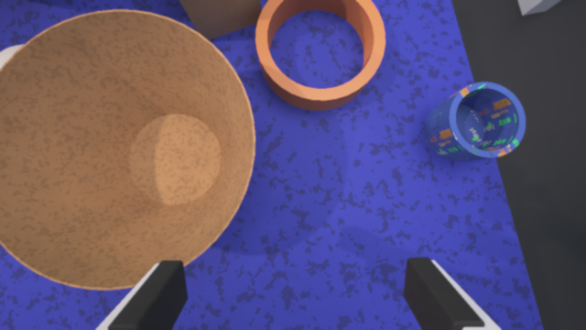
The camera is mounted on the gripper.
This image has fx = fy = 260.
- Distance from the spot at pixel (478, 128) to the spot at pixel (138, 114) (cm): 25.3
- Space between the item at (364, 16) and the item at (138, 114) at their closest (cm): 3.9
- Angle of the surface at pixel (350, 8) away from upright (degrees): 0
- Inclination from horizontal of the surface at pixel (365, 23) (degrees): 89
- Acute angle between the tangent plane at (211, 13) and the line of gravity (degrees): 0
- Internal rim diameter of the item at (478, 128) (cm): 4.2
